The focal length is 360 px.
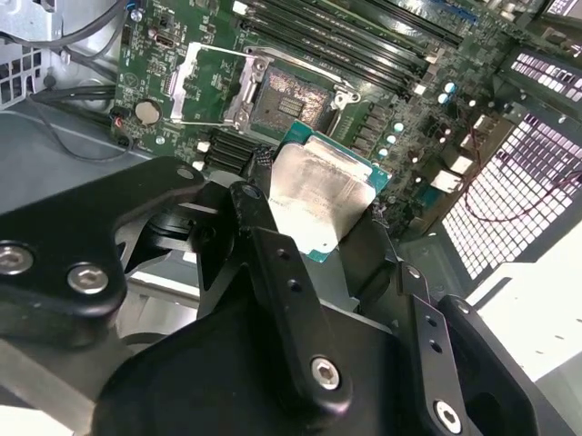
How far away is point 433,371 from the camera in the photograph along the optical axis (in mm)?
75

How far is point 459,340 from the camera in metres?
0.104

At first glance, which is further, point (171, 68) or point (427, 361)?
point (171, 68)

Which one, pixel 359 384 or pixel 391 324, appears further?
pixel 391 324

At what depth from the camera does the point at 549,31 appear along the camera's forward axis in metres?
0.221

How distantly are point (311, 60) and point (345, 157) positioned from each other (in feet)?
0.574

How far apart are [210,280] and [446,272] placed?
0.239m

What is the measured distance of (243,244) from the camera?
90 mm

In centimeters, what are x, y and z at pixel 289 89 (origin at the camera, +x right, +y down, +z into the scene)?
(0.0, -10.5, 29.7)

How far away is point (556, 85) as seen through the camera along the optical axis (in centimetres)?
22.7

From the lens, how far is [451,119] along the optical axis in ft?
1.010

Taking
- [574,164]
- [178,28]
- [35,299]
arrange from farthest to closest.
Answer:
[178,28] → [574,164] → [35,299]

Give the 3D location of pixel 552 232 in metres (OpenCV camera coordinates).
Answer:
(0.156, 0.009, 0.211)

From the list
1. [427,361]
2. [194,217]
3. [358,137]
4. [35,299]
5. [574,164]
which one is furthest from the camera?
[358,137]

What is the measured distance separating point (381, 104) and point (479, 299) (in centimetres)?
17.1

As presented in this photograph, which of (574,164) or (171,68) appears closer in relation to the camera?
(574,164)

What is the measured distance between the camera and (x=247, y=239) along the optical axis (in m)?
0.089

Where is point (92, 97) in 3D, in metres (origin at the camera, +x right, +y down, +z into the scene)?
(-0.173, -0.105, 0.315)

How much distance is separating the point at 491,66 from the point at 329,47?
13.1cm

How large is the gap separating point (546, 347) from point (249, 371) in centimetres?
59.4

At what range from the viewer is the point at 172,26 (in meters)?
0.275

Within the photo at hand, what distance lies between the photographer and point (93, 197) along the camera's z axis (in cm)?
7.8

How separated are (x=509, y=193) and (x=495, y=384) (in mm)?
210
